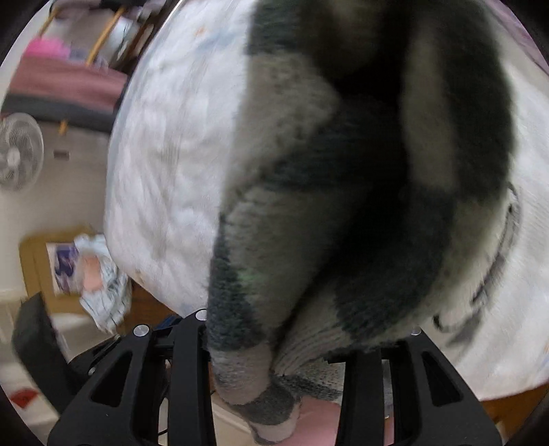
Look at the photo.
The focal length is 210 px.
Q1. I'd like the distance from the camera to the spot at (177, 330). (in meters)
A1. 0.069 meters

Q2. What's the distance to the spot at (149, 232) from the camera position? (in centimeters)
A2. 27.6 centimeters

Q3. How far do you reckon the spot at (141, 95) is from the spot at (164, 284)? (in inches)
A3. 13.7 inches

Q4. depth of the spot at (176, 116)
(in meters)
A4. 0.250 meters

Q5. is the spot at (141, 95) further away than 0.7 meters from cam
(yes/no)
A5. no

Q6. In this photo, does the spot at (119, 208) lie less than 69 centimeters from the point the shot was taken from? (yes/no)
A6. yes

